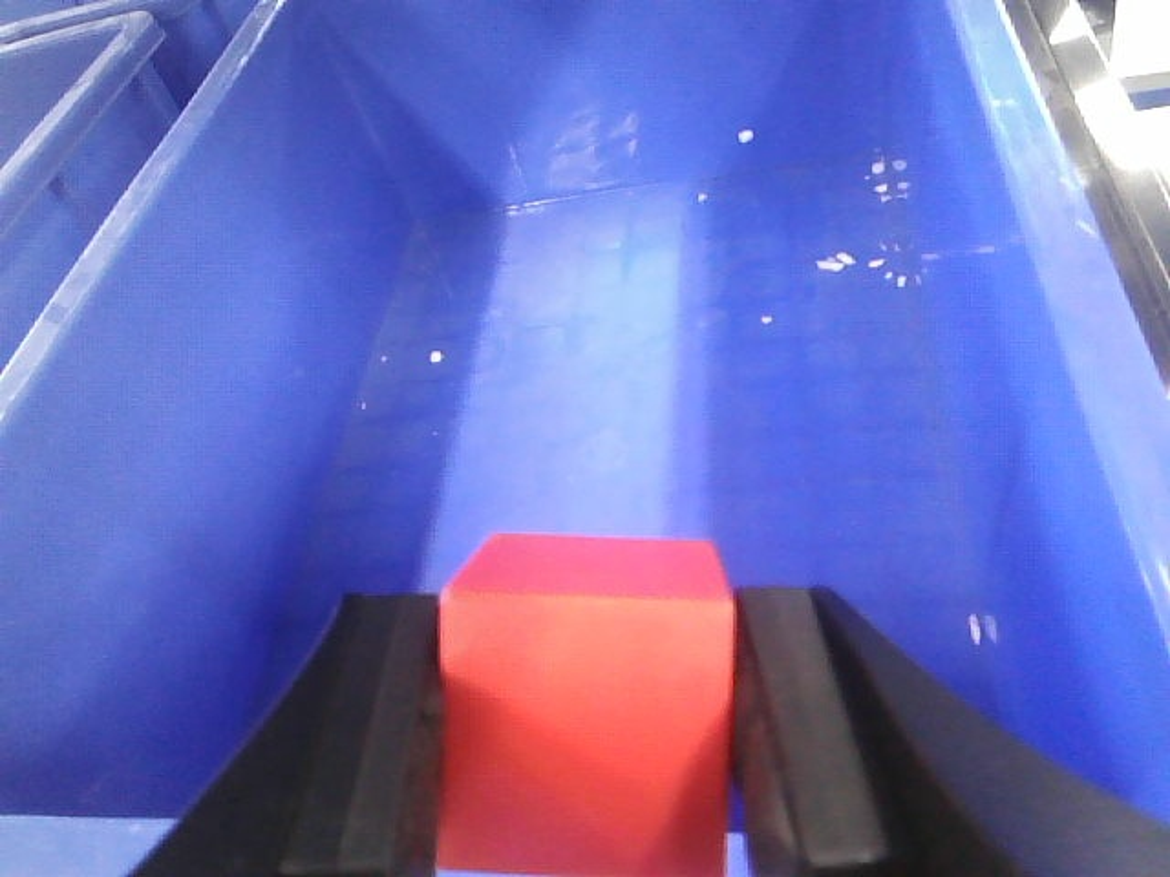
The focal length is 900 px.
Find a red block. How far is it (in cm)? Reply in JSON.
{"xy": [587, 647], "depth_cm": 10.0}
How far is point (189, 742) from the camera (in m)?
0.37
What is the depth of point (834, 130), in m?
0.55
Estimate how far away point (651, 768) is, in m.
0.10
